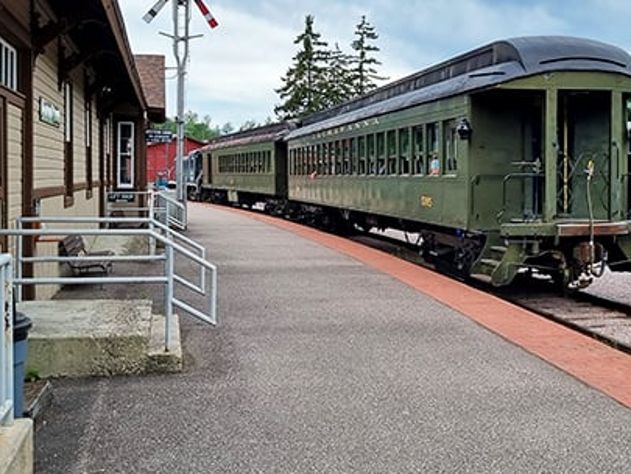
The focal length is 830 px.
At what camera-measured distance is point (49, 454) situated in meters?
4.84

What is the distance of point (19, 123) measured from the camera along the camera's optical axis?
8.73 m

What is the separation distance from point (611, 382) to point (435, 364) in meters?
1.42

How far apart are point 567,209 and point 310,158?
12255 mm

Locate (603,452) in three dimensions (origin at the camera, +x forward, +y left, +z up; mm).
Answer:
(4733, -1661, -1246)

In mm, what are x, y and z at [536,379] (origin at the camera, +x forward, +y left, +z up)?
(6360, -1708, -1102)

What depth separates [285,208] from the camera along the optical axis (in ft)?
95.6

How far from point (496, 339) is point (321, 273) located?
5.28 metres

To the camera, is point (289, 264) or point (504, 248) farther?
point (289, 264)

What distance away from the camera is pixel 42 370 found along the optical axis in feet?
20.8

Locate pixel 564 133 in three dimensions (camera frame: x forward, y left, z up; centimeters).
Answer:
(1061, -326, 135)

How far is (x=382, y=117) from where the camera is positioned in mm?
14913

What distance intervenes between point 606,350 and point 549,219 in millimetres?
3162

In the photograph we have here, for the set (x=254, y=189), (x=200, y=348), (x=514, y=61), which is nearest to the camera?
(x=200, y=348)

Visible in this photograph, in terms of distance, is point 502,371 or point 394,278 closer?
point 502,371

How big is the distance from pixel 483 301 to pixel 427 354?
2.88m

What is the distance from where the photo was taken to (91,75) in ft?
49.9

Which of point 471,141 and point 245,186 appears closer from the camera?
point 471,141

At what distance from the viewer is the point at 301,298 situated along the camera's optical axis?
10.4 m

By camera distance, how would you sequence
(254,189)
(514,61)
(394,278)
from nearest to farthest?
1. (514,61)
2. (394,278)
3. (254,189)

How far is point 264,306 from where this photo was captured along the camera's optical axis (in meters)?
9.83

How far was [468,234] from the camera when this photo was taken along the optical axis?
1144 cm

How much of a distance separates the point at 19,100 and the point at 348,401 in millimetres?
4911
